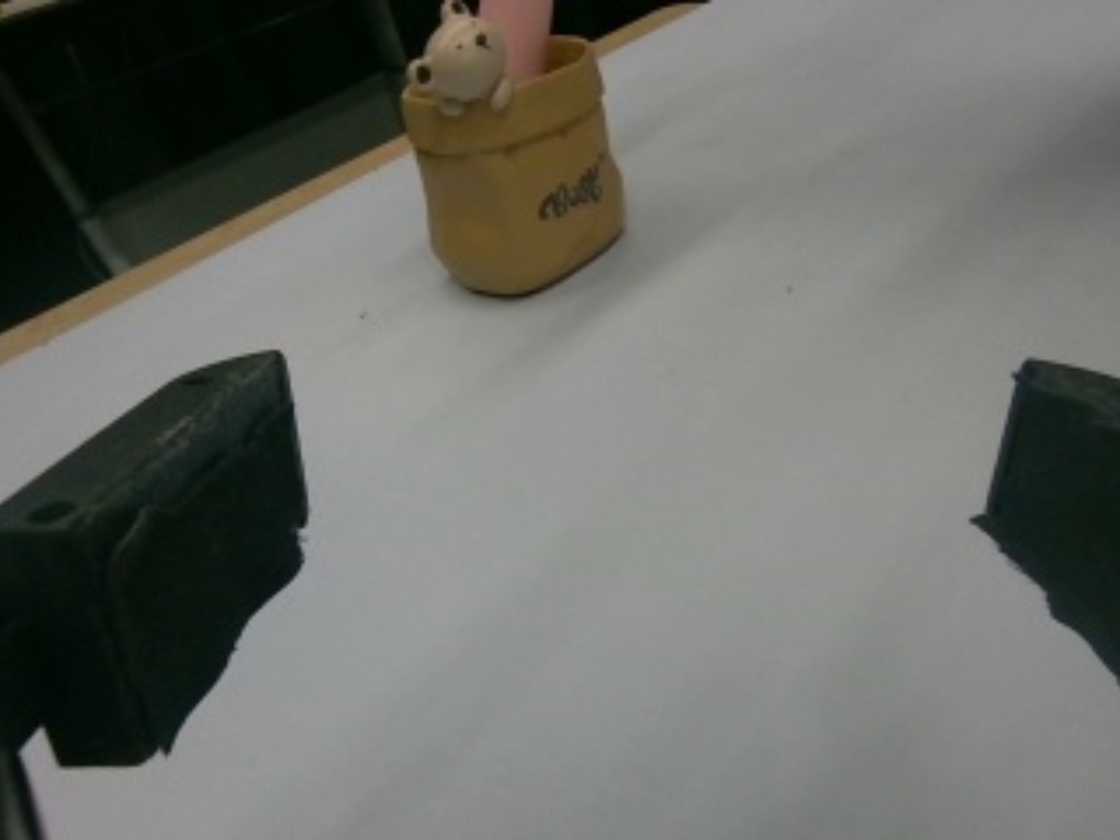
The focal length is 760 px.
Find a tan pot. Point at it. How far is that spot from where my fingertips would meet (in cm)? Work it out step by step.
Where the fingertips would meet: at (660, 463), depth ≈ 11.2 cm
Tan pot: at (523, 180), depth ≈ 27.9 cm
Ahead = object depth - fingertip depth = 27.9 - 11.2 = 16.7 cm
Right of the fingertips ≈ -3.4 cm
Down from the fingertips ≈ -9.4 cm
Distance = √(ahead² + right² + down²) = √(16.7² + (-3.4)² + (-9.4)²) = 19.5 cm
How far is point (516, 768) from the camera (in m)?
0.16
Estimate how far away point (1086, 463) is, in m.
0.08
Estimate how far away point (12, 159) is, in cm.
130.1
